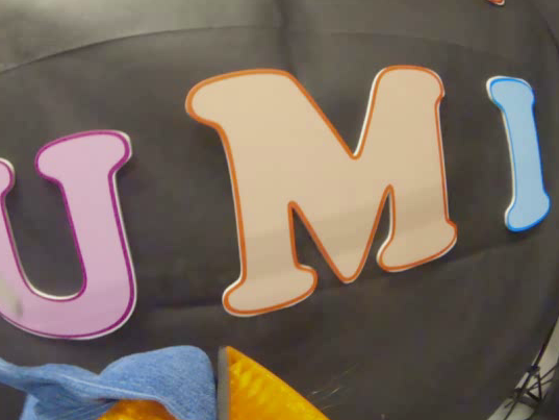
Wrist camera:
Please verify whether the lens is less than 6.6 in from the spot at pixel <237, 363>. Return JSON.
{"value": true}
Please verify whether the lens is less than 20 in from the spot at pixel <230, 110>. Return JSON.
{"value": true}
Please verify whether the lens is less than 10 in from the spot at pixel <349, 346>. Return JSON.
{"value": false}
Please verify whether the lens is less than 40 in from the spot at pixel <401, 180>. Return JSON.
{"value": true}
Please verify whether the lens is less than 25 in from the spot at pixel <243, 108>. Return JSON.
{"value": true}
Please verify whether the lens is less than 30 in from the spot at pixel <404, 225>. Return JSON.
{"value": true}
